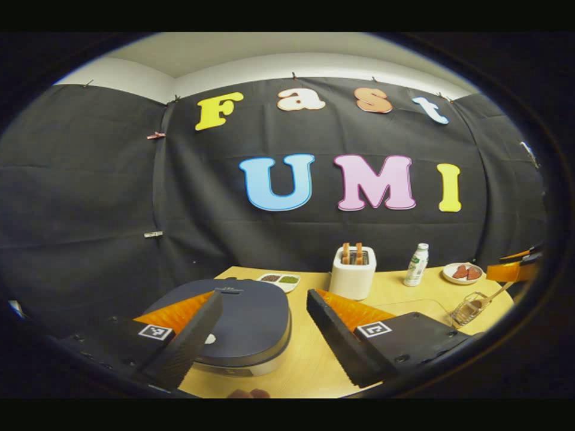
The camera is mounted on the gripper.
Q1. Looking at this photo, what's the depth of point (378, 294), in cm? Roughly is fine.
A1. Roughly 58 centimetres.

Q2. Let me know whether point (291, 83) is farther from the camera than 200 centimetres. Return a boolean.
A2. false

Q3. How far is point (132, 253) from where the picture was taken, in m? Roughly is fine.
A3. The camera is 0.74 metres from point (132, 253).

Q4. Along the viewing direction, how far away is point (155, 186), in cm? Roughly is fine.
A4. Close to 88 centimetres.

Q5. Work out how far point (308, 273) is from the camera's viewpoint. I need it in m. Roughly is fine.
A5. Close to 0.83 metres.

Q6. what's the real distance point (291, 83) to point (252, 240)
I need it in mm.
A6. Straight line: 974 millimetres.

